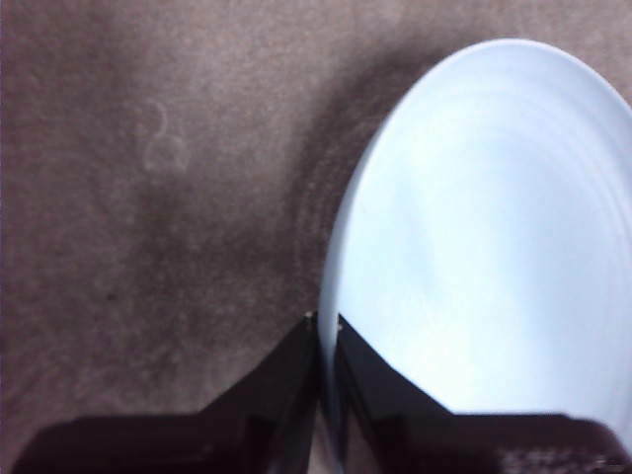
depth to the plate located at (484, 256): 18 centimeters.
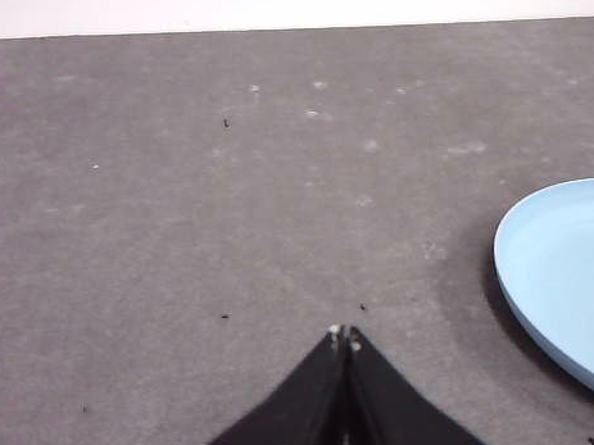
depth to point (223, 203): 41 centimeters.
